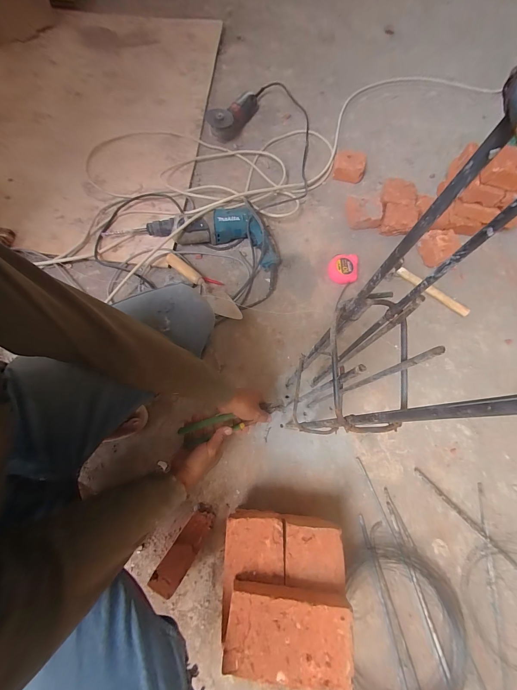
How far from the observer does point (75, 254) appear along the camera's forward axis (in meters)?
0.812

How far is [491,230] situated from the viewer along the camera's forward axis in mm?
189

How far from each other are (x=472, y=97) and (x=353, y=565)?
166.0 cm

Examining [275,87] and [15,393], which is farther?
[275,87]

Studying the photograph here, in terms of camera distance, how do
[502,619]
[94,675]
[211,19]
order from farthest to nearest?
[211,19], [502,619], [94,675]

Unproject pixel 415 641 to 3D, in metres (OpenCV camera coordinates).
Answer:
(0.323, 0.610, 0.573)

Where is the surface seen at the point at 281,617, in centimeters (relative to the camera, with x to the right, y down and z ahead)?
(3.6, 42.2, 43.1)

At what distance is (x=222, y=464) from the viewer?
0.674 metres

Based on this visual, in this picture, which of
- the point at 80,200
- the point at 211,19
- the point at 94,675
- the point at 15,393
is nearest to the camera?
the point at 94,675

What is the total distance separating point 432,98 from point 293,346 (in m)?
1.185

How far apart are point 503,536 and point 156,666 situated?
0.746 metres

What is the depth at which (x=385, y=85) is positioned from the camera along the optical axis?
1.090m

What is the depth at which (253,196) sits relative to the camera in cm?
86.5

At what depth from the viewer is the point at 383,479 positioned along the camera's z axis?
67.9 cm

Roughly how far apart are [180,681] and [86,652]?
0.394 ft

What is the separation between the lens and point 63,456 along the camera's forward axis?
43.2 cm

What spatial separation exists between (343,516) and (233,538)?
0.924ft

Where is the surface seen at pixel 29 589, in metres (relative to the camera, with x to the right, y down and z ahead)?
(-0.223, 0.237, 0.271)

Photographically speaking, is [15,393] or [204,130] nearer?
[15,393]

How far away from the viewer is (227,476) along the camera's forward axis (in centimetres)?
66.7

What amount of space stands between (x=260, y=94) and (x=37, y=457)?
1.297 metres

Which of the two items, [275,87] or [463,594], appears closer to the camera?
[463,594]

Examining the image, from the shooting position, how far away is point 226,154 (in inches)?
37.77
